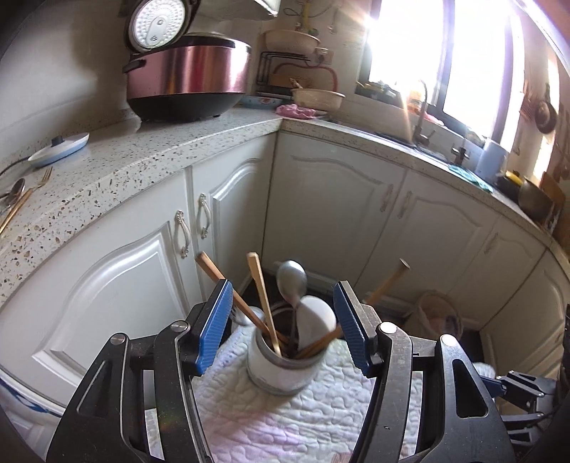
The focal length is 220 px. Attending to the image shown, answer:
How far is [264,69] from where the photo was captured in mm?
922

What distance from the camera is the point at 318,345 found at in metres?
0.212

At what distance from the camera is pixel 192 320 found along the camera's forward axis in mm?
84

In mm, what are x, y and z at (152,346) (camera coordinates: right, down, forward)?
(-52, 46, 69)

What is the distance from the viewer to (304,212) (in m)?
0.834

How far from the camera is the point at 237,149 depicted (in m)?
0.485

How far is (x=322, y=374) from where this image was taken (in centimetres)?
28.9

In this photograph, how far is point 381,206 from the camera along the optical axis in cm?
71.1

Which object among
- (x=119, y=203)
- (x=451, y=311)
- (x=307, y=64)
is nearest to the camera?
(x=119, y=203)

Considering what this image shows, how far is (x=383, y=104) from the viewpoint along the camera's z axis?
3.094ft

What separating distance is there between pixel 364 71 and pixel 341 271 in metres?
1.114

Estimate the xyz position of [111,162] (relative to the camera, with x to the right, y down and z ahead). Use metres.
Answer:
(-0.218, -0.090, 0.208)

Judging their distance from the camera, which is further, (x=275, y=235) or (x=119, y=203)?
(x=275, y=235)

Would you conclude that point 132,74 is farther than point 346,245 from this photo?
No

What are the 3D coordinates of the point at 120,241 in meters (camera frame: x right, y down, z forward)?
(-0.222, 0.011, 0.245)

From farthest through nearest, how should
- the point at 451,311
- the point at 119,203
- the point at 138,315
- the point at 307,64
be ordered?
the point at 307,64 > the point at 451,311 > the point at 138,315 > the point at 119,203

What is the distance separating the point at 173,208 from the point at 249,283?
2.354ft

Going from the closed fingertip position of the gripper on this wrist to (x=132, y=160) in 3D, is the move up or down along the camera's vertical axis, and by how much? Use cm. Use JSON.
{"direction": "up", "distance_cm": 12.6}

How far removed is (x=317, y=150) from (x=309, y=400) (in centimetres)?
68.0

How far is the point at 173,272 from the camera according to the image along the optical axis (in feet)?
1.294

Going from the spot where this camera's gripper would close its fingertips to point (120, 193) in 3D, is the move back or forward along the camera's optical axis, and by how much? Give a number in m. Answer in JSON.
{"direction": "forward", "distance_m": 0.074}

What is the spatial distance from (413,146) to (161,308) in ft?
3.551

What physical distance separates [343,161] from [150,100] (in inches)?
23.18

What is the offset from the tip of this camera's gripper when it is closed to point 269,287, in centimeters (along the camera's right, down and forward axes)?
(-6.0, 22.5, 89.4)

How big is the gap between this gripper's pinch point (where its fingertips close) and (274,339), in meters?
0.119

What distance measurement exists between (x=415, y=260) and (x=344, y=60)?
107.1 centimetres

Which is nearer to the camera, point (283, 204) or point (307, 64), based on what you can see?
point (283, 204)
